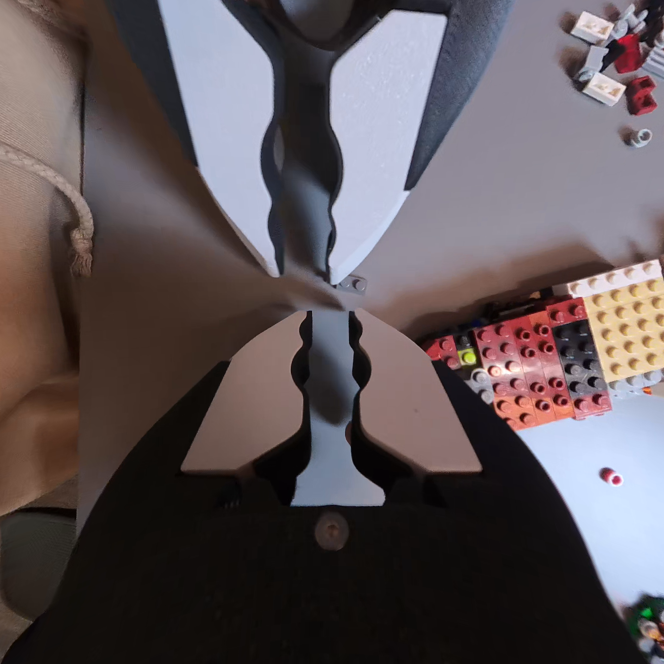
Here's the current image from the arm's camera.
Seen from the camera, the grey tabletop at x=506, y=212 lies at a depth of 147 mm.
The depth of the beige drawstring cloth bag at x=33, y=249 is 127 mm.
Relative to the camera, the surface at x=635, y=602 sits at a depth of 151 mm.
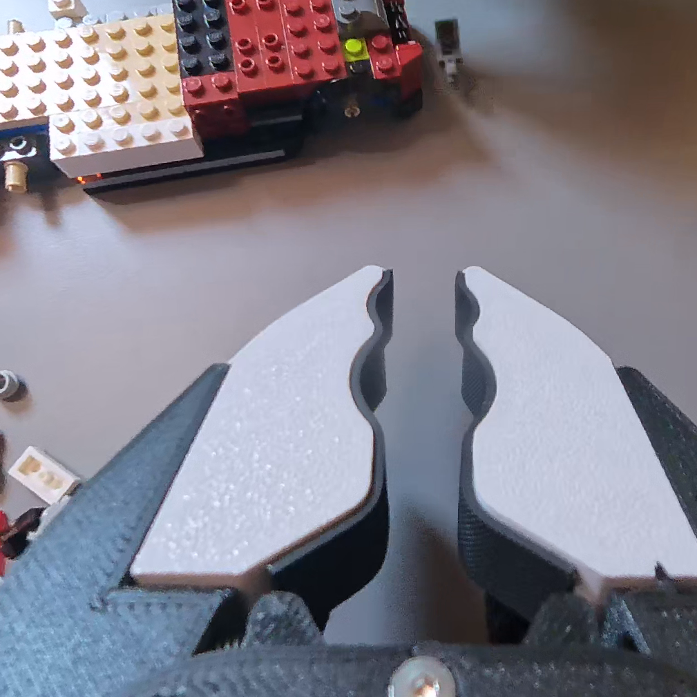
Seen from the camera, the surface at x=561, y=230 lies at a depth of 169 mm.
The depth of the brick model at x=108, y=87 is 177 mm.
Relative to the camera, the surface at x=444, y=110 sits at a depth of 185 mm.
